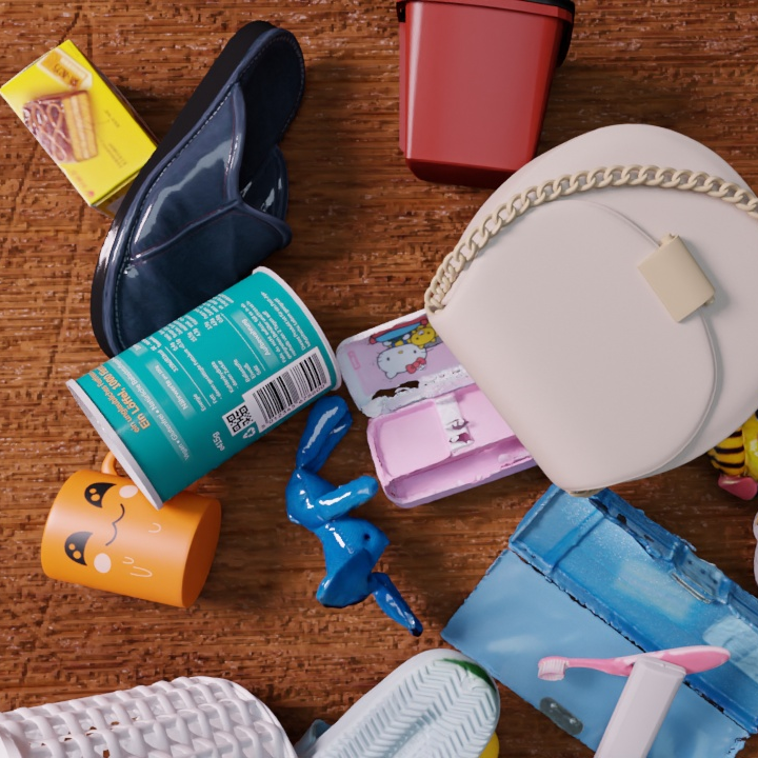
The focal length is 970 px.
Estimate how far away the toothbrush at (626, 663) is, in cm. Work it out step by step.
Edges: (537, 671), (730, 656)
True size parallel to the image plane ≈ 13.3 cm
Apparent size = √((730 - 537)² + (671 - 656)²) = 194 px
Depth = focal length · true size / apparent size = 970 · 13.3 / 194 = 66.5 cm
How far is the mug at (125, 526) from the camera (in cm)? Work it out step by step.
Edges: (50, 508), (216, 549)
True size parallel to the image plane ≈ 12.0 cm
Apparent size = √((216 - 50)² + (549 - 508)²) = 171 px
Depth = focal length · true size / apparent size = 970 · 12.0 / 171 = 68.1 cm
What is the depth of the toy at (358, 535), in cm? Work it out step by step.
Edges: (338, 396), (413, 635)
True size parallel to the image plane ≈ 17.3 cm
Apparent size = √((413 - 338)² + (635 - 396)²) = 250 px
Depth = focal length · true size / apparent size = 970 · 17.3 / 250 = 67.1 cm
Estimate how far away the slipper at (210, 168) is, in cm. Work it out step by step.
Edges: (304, 61), (106, 355)
True size parallel to the image plane ≈ 24.8 cm
Apparent size = √((304 - 106)² + (355 - 61)²) = 354 px
Depth = focal length · true size / apparent size = 970 · 24.8 / 354 = 68.0 cm
